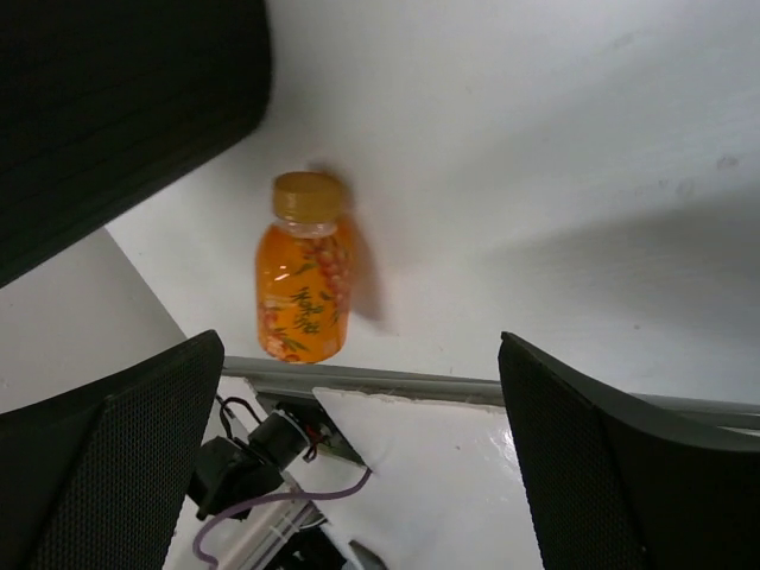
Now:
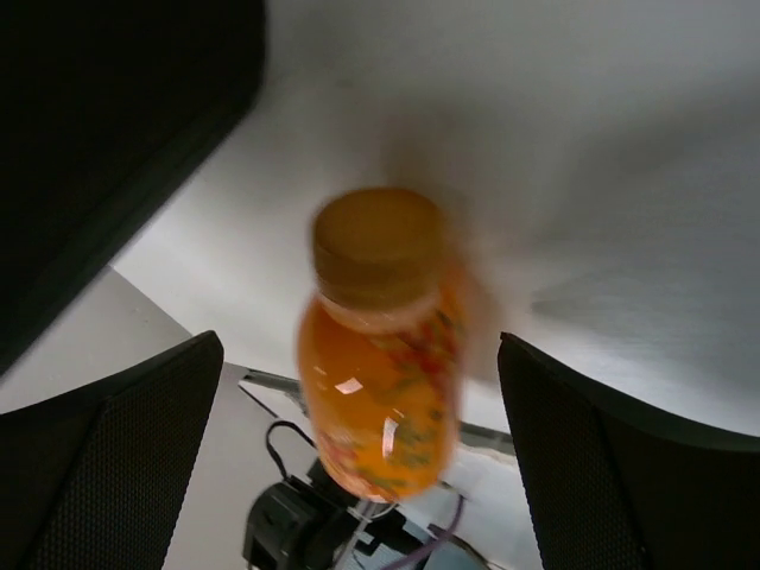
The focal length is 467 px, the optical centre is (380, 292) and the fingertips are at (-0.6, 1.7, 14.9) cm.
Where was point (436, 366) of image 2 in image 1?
[325, 263]
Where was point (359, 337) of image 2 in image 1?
[289, 241]
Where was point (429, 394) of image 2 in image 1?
[320, 281]
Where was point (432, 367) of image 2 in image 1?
[323, 263]
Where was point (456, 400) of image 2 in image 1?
[340, 307]
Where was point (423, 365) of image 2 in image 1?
[318, 259]
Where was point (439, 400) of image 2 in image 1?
[326, 287]
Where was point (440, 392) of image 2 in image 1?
[327, 281]
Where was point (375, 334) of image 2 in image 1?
[297, 237]
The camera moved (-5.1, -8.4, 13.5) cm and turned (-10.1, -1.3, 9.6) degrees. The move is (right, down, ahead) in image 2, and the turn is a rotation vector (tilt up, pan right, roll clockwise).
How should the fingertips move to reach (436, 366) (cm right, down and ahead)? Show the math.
Match in image 1: (325, 263)
Lens distortion: small
With the camera's turn undone = (325, 263) rotated by (10.1, 1.3, -9.6) degrees = (323, 188)
Parallax in y = 188 - 366 = -178 px
Pixels from centre = 188 - 292 = -104 px
Depth = (focal length · move down - pixels from centre · move ahead) / parallax = (467 · (-8.4) - (-104) · 13.5) / (-178) = (-3922.8 - (-1404)) / (-178) = -2518.8 / (-178) = 14.2 cm
Right of the camera = (x - centre x) · depth / focal length = (436 - 380) · 14.2 / 467 = 1.7 cm
Down from the camera = (y - centre y) · depth / focal length = (366 - 292) · 14.2 / 467 = 2.3 cm
Offset = (right, down, depth) - fingertips = (1.7, 2.3, 14.2) - (-0.6, 1.7, 14.9) = (2.3, 0.6, -0.7) cm
Between the fingers? maybe
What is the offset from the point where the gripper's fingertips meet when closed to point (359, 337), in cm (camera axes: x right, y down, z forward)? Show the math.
Match in image 1: (289, 241)
Lens distortion: small
With the camera's turn undone = (289, 241) rotated by (10.1, 1.3, -9.6) degrees = (283, 172)
Parallax in y = 172 - 337 = -165 px
Pixels from centre = 172 - 292 = -120 px
Depth = (focal length · move down - pixels from centre · move ahead) / parallax = (467 · (-8.4) - (-120) · 13.5) / (-165) = (-3922.8 - (-1620)) / (-165) = -2302.8 / (-165) = 14.0 cm
Right of the camera = (x - centre x) · depth / focal length = (359 - 380) · 14.0 / 467 = -0.6 cm
Down from the camera = (y - centre y) · depth / focal length = (337 - 292) · 14.0 / 467 = 1.3 cm
Offset = (right, down, depth) - fingertips = (-0.6, 1.3, 14.0) - (-0.6, 1.7, 14.9) = (0.0, -0.4, -0.9) cm
Between the fingers? yes
